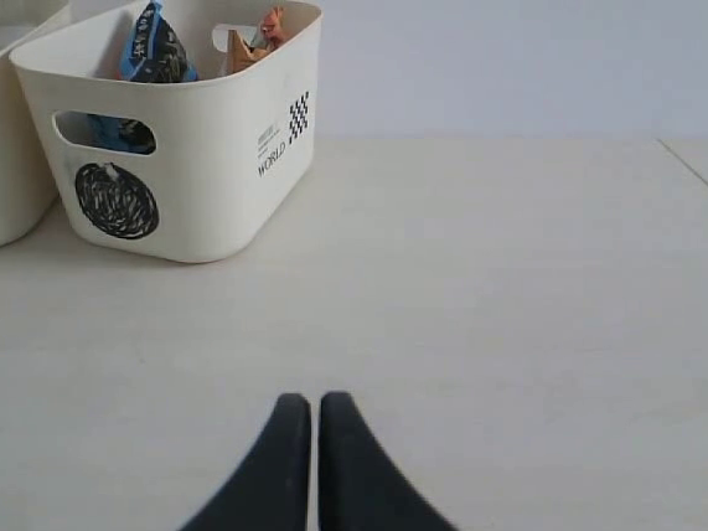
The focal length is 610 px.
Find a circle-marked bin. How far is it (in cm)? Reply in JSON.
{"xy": [194, 201], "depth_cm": 42.9}
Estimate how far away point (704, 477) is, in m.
0.314
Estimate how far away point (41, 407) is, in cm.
35.4
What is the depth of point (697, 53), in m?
0.603
